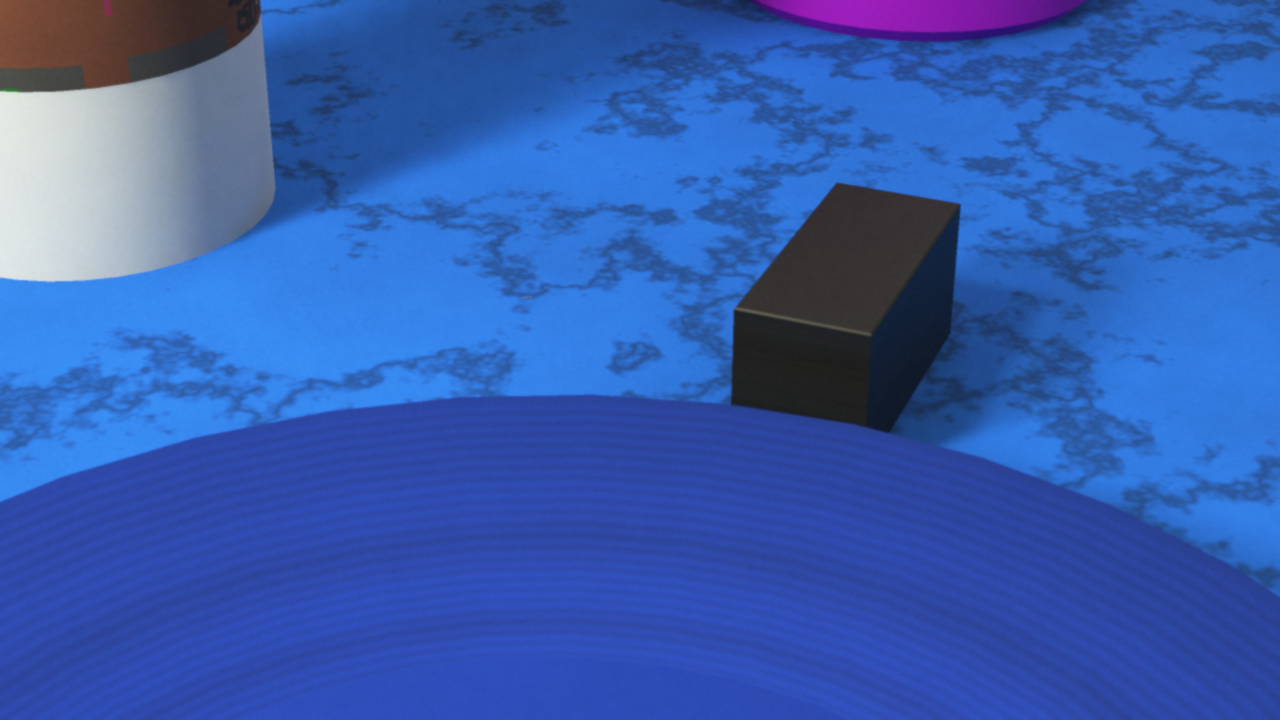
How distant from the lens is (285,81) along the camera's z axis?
529mm

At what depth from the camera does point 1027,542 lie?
1.085ft

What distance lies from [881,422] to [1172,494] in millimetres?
50

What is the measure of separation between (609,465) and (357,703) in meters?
0.06

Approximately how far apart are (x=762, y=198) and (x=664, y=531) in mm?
147

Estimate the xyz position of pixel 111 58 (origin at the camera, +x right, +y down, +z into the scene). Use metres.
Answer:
(-0.100, -0.057, 0.418)

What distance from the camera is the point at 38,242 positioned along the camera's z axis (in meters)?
0.43

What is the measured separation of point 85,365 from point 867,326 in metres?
0.15

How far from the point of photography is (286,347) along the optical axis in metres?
0.41

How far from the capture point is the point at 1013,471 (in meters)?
0.34

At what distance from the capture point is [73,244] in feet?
1.42

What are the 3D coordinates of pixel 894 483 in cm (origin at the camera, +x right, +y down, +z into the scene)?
(3.9, 1.9, 34.4)

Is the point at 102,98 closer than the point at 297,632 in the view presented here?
No

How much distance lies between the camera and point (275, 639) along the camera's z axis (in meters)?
0.32

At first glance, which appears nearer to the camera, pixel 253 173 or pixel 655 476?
pixel 655 476

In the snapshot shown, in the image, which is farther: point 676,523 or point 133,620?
point 676,523

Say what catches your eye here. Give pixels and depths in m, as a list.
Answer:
- block (849, 309): 0.369 m

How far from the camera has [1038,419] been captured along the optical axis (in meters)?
0.39
